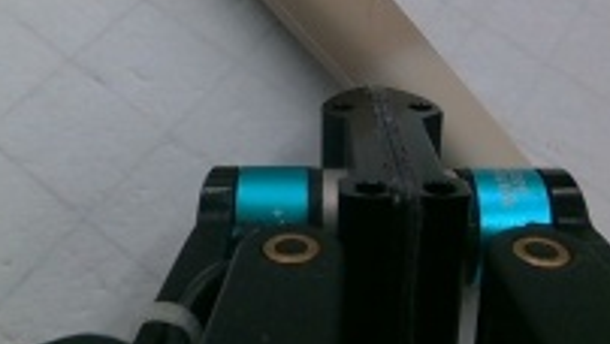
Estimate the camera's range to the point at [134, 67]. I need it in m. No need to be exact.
0.12
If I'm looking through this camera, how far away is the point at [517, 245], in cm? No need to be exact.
7
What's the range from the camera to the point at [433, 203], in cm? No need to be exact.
7
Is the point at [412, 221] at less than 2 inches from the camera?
no
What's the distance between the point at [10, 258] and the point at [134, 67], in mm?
39
